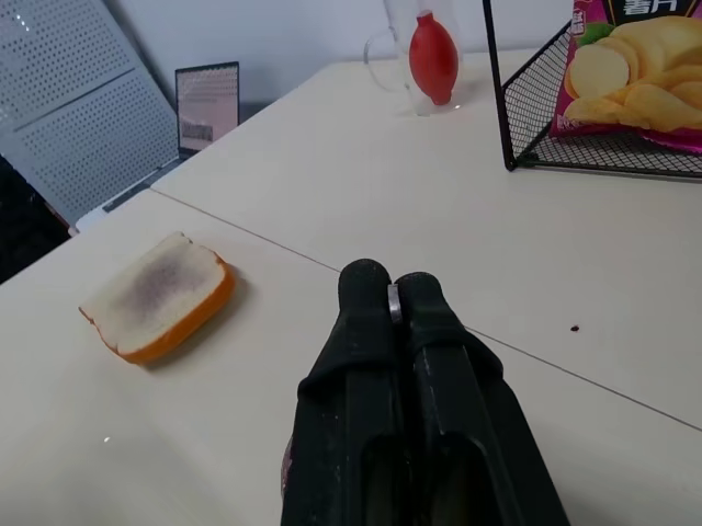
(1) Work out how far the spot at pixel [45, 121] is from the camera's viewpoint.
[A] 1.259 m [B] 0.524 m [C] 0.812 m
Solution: A
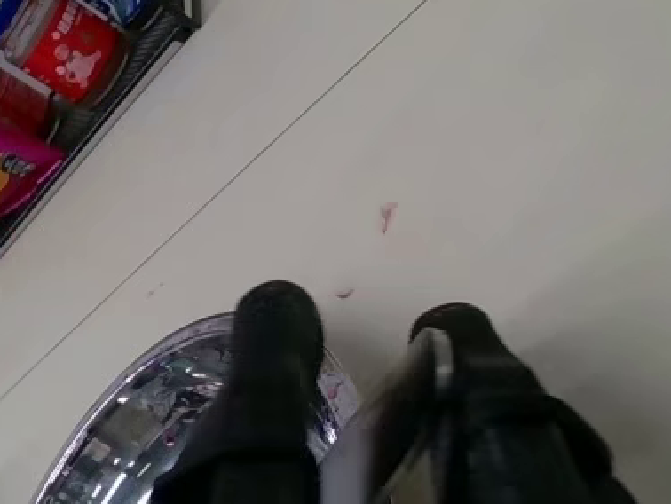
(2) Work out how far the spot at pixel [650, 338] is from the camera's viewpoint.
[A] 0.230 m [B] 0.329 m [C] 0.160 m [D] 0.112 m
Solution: D
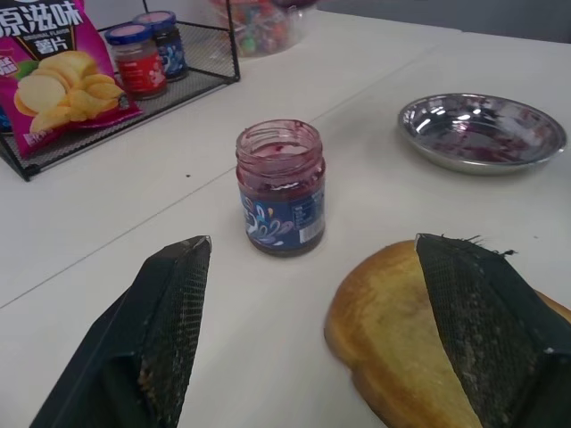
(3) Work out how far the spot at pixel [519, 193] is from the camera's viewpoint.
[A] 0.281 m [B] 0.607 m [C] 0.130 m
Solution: A
